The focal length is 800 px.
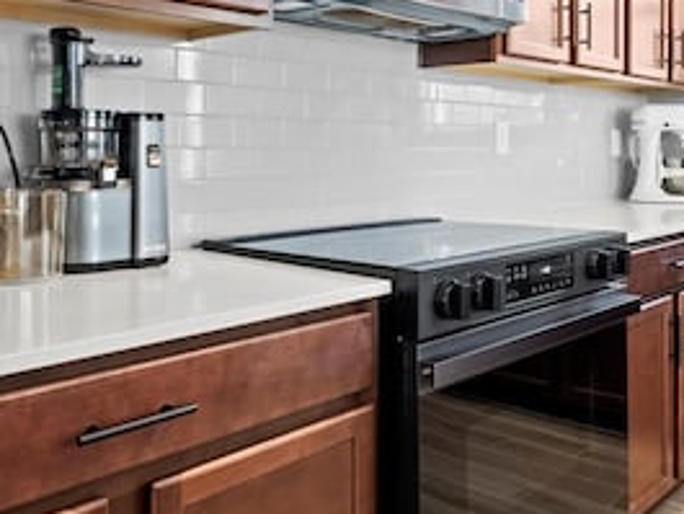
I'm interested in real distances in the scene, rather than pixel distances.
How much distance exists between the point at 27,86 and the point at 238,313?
74 centimetres

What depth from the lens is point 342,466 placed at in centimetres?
144

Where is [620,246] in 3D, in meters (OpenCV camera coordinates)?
(0.70, -0.03, 1.96)

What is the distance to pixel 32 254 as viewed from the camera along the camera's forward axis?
4.97ft

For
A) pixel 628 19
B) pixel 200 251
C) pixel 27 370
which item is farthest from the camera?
pixel 628 19

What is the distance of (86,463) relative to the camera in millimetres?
1112

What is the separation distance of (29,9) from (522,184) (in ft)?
6.05

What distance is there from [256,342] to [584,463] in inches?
38.3

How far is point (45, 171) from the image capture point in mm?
1591

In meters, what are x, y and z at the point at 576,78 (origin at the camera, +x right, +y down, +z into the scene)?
(0.86, -0.65, 2.80)

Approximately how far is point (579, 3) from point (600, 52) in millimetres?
210

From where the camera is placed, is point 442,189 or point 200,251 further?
point 442,189

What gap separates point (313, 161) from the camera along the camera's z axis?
85.1 inches

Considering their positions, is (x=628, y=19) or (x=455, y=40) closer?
(x=455, y=40)

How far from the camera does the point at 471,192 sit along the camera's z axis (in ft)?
8.65

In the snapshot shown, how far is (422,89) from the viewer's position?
2429 millimetres

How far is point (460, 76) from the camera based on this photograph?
2.56 meters

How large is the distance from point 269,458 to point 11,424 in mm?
410

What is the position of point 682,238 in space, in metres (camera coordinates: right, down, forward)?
(1.06, -0.06, 2.42)

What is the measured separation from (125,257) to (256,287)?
35 cm

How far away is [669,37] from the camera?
2991mm

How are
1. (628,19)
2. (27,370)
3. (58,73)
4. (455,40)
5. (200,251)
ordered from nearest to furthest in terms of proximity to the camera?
(27,370), (58,73), (200,251), (455,40), (628,19)

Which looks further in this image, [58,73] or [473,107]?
[473,107]
